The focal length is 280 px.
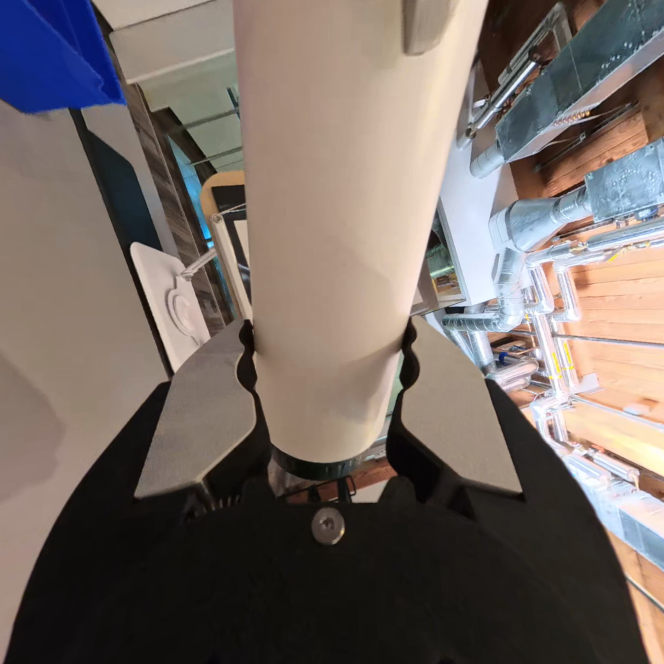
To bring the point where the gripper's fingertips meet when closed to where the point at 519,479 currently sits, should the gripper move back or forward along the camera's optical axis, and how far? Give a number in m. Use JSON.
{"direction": "back", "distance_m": 0.084}

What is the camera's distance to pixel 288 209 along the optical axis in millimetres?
81

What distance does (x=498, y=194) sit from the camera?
2.732 metres

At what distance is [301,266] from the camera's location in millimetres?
88

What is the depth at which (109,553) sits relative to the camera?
0.050 m

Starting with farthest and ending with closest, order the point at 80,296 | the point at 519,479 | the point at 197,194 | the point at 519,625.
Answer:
the point at 197,194 > the point at 80,296 > the point at 519,479 > the point at 519,625

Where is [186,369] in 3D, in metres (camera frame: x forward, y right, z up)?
(0.093, -0.049, -0.012)

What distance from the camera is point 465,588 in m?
0.043

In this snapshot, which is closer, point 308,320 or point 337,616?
point 337,616

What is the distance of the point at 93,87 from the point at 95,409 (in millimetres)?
322

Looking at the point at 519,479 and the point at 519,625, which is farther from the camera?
the point at 519,479

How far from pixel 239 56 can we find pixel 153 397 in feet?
0.314

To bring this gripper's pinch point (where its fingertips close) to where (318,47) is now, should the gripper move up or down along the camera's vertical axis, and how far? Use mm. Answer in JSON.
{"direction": "up", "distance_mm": 56}

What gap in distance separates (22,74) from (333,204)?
15.51 inches

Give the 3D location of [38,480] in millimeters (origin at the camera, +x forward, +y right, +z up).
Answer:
(207, -219, -110)

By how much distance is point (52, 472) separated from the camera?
218 millimetres

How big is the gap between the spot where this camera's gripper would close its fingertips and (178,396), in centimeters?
8.1

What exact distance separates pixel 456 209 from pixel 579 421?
7.471 ft

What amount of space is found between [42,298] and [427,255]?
448.5cm

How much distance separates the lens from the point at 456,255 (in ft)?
9.059

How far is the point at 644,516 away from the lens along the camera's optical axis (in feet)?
6.417

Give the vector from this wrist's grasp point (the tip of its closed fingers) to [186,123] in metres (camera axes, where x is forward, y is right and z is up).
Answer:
(3.342, -1.823, 2.601)

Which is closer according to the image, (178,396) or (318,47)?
(318,47)

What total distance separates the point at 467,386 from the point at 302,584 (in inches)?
2.62

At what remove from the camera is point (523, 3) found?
2.409m

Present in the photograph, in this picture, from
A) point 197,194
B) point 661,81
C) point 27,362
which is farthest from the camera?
point 197,194

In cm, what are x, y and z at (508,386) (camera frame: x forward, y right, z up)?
(319.2, 201.9, -62.0)
